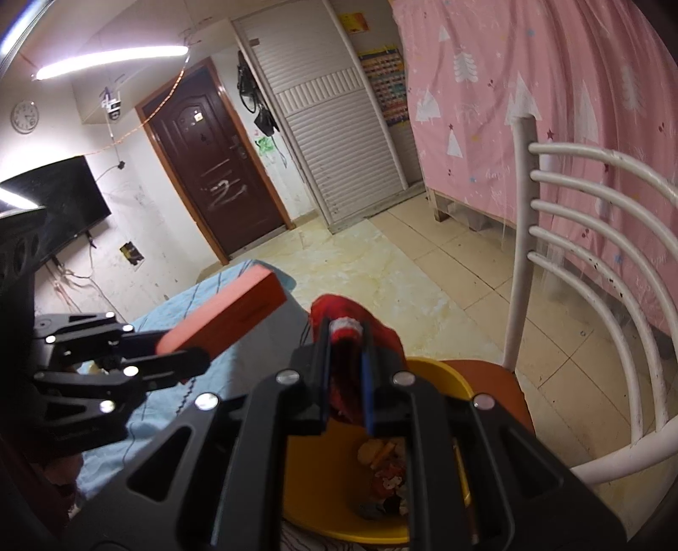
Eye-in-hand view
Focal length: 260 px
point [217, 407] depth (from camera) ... 2.5 inches
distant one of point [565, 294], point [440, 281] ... Point [440, 281]
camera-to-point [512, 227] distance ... 39.2 inches
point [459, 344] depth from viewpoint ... 36.8 inches
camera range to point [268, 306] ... 6.0 inches
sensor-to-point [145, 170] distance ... 75.7 inches
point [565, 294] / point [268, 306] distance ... 44.6 inches
